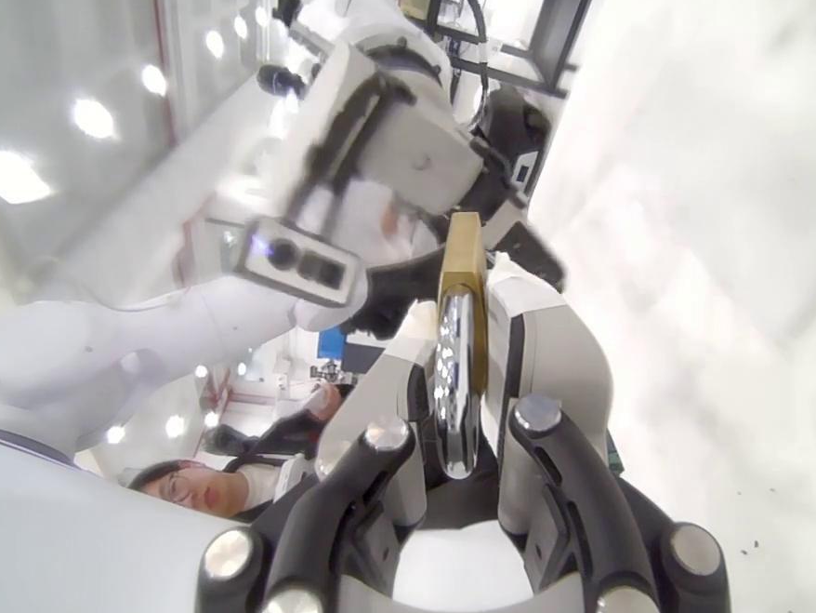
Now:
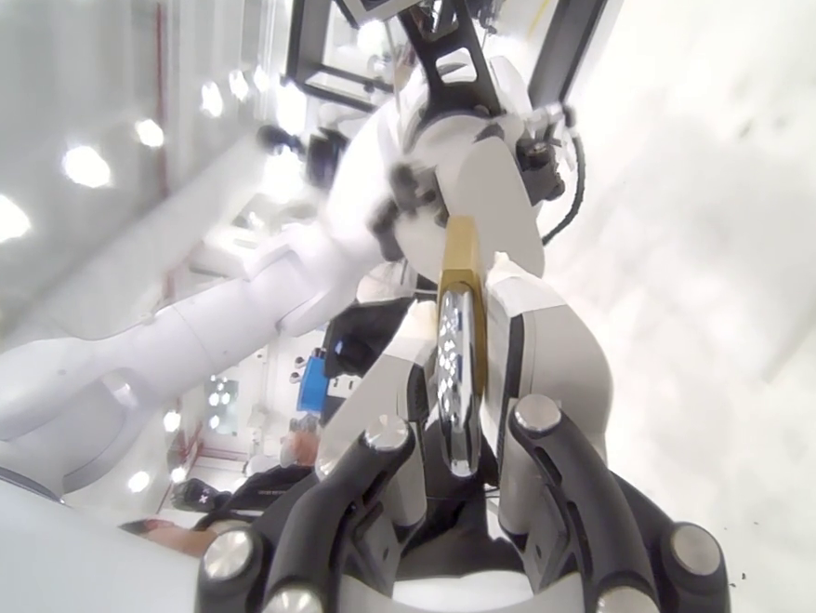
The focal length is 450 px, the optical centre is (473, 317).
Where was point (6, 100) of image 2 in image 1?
[6, 55]
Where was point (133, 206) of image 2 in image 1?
[144, 156]
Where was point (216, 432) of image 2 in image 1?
[243, 378]
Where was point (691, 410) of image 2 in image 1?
[706, 367]
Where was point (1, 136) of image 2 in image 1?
[6, 92]
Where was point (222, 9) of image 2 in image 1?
out of view
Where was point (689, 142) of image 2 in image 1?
[714, 63]
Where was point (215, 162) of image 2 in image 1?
[221, 107]
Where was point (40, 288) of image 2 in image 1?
[62, 245]
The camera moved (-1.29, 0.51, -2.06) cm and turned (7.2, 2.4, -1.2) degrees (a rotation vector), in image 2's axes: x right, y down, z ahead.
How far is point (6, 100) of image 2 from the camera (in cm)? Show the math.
In image 1: (6, 55)
Lens distortion: too large to triangulate
Depth ≈ 303.5 cm
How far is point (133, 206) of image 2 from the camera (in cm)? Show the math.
In image 1: (144, 156)
Lens distortion: too large to triangulate
Depth ≈ 452.4 cm
